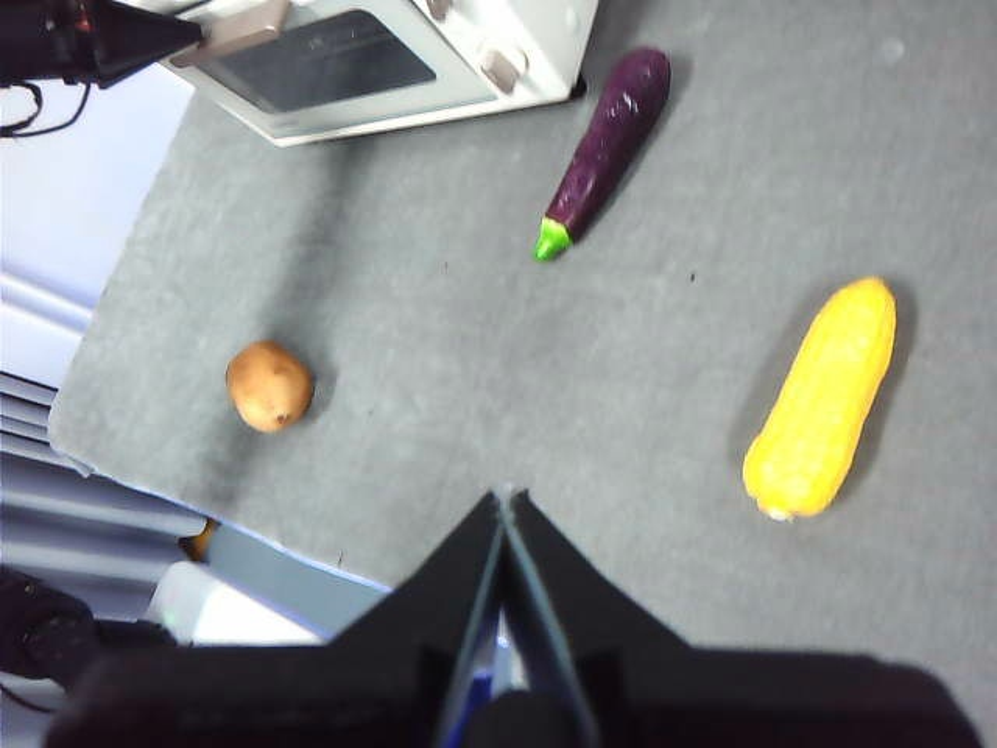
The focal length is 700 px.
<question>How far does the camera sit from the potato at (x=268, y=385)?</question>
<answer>574 mm.</answer>
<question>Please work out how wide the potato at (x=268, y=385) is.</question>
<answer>78 mm.</answer>
